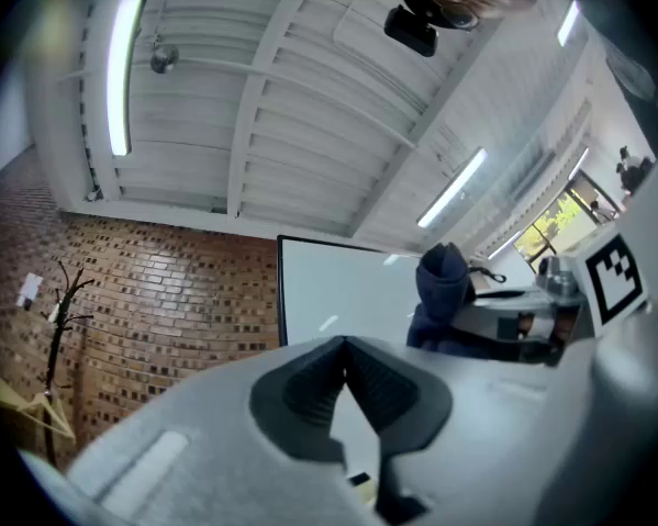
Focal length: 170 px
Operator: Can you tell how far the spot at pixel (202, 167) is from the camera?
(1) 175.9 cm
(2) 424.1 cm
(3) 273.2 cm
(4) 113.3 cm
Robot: (4)
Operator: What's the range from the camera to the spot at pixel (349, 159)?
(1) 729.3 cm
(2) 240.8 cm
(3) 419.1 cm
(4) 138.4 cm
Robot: (4)
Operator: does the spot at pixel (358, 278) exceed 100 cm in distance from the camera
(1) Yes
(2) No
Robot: (2)
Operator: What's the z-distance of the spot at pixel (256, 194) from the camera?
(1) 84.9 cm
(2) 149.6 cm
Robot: (2)
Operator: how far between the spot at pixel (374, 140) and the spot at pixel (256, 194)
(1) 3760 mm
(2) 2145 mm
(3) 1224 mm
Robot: (3)
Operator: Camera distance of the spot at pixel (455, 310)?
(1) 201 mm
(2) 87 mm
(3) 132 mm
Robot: (3)
